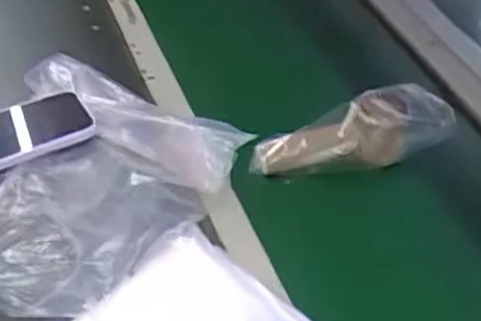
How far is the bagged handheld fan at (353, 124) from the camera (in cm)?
71.5
